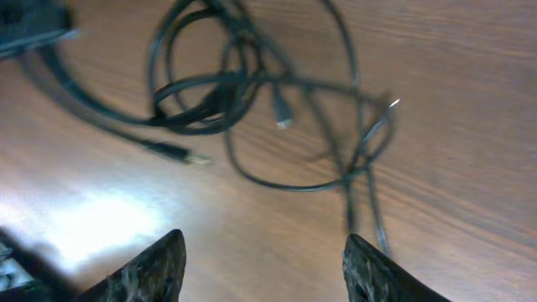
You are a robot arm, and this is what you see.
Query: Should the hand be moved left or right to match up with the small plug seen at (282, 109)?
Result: Hmm, right.
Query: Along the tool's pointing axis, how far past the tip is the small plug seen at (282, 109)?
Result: Still 26.2 cm.
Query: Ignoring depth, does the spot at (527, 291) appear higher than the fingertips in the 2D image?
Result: No.
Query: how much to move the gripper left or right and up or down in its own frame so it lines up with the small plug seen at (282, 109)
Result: Shift 1.9 cm right and 2.5 cm down.
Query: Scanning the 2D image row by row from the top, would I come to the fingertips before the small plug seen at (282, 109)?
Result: No.
